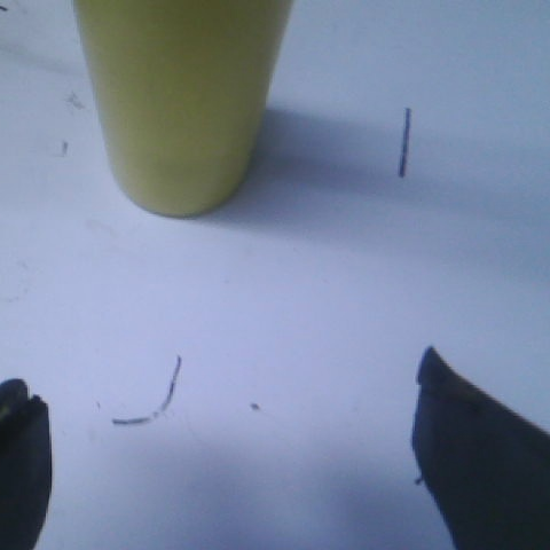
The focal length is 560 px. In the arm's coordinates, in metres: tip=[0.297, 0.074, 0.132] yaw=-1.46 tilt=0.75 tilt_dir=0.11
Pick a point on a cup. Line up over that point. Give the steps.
Cup: at (182, 68)
Spot straight below the gripper: (228, 450)
Offset right in the image: about -0.009 m
Offset up in the image: about 0.091 m
Image right, in the arm's axes = (cos(yaw), sin(yaw)) = (cos(-1.46), sin(-1.46)) = (0.111, -0.994)
Image up, in the arm's axes = (-sin(yaw), cos(yaw)) = (0.994, 0.111)
Move = offset right * image right + offset up * image up = -0.009 * (0.111, -0.994) + 0.091 * (0.994, 0.111) = (0.089, 0.019) m
New position = tip + move = (0.297, 0.074) + (0.089, 0.019) = (0.386, 0.093) m
Distance to move = sqrt(0.089^2 + 0.019^2) = 0.091 m
Already lined up (within 0.02 m)? 0.091 >= 0.02, so no
